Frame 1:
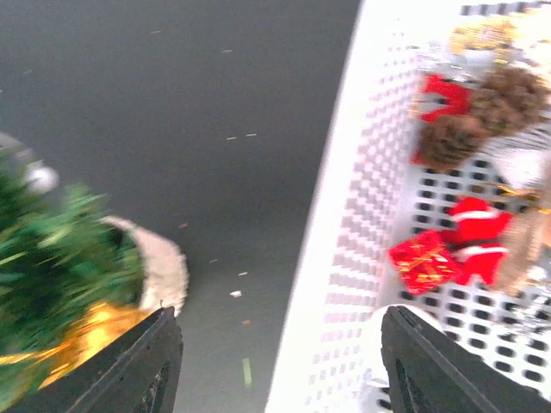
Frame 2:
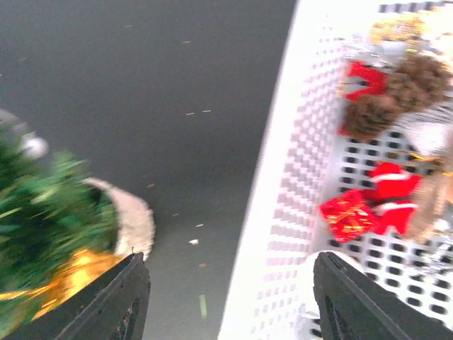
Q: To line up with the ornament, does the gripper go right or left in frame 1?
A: right
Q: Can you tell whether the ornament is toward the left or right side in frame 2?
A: right
